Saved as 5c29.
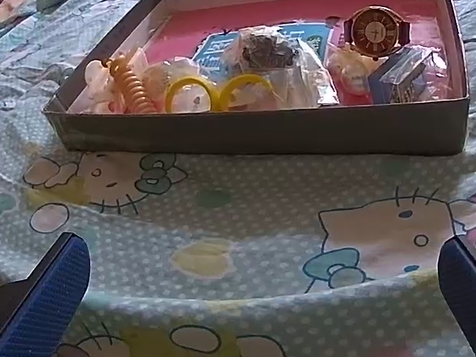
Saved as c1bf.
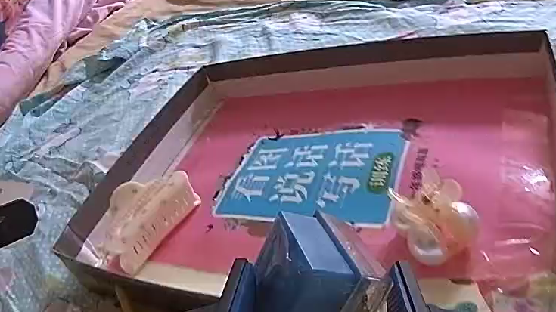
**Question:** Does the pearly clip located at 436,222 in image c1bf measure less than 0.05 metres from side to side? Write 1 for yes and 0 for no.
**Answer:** 1

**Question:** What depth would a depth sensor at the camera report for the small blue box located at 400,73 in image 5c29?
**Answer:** As far as I can tell, the small blue box located at 400,73 in image 5c29 is 0.254 metres from the camera.

